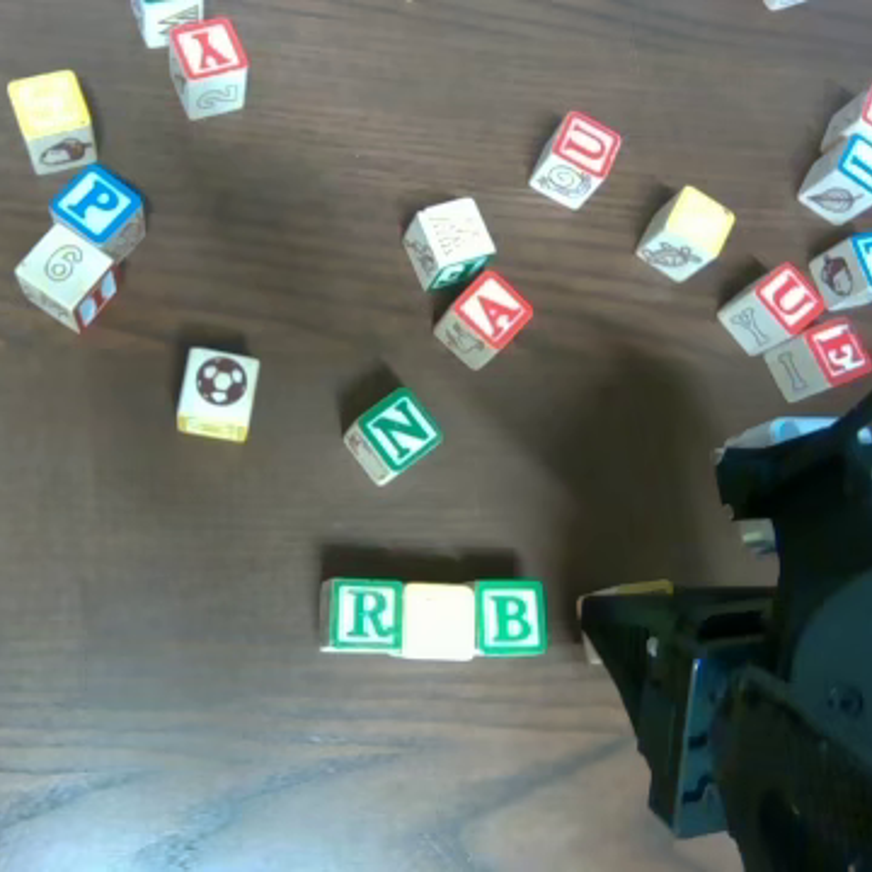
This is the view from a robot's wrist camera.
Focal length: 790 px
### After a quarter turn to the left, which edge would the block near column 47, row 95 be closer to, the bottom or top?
bottom

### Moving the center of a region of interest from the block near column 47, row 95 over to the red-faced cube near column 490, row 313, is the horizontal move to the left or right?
right

